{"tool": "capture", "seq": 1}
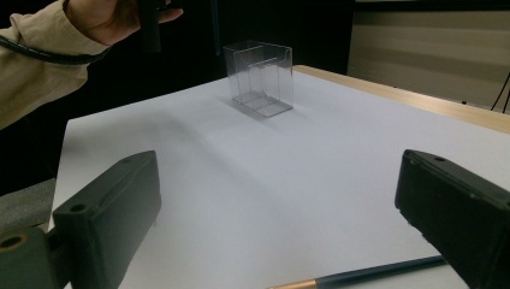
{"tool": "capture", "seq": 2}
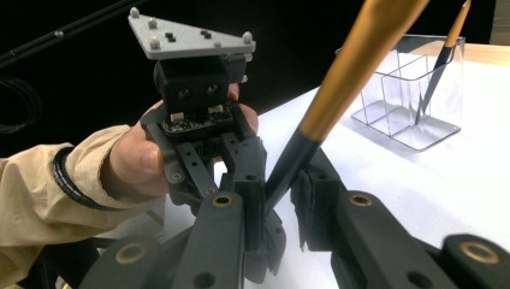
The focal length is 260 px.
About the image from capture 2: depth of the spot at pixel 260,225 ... 0.078 m
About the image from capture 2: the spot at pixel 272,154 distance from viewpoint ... 0.385 m
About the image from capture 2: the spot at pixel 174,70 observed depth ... 0.157 m
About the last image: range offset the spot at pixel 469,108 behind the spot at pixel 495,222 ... 0.107 m
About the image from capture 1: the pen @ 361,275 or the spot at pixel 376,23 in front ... the pen @ 361,275
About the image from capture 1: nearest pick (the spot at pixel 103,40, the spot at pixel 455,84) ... the spot at pixel 103,40
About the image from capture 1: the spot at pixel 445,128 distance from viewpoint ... 0.344 m
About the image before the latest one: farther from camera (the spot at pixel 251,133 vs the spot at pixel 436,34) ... the spot at pixel 436,34
